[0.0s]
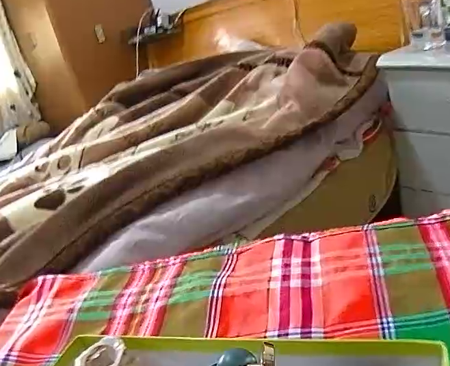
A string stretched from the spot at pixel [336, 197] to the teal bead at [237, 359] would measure 740 mm.
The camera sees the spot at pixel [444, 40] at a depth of 770 mm.
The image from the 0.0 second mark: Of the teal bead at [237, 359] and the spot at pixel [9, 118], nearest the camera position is the teal bead at [237, 359].
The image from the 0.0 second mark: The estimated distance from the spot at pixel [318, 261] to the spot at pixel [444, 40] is 681 mm.
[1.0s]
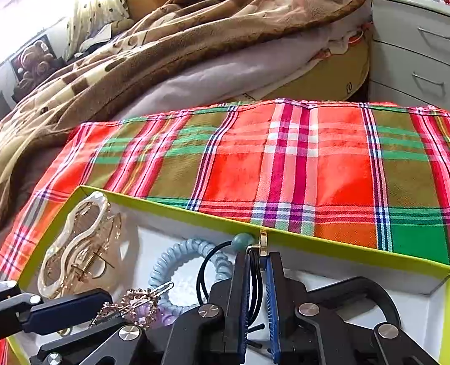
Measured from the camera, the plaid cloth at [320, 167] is 179 mm away.
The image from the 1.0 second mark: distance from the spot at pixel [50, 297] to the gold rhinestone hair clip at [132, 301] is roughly 66 mm
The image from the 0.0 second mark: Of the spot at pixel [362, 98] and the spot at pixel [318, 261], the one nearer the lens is the spot at pixel [318, 261].
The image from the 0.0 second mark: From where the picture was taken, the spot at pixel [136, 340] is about 290 mm away.
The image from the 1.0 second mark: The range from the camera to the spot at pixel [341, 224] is 149 mm.
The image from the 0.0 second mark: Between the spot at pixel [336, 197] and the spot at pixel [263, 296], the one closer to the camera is the spot at pixel [263, 296].
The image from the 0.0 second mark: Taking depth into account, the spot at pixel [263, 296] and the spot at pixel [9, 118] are 2579 mm apart.
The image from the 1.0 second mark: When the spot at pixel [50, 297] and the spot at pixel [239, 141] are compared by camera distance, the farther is the spot at pixel [239, 141].
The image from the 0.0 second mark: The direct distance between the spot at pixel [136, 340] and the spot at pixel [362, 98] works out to 761 mm.
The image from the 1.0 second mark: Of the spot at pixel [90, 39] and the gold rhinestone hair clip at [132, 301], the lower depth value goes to the gold rhinestone hair clip at [132, 301].
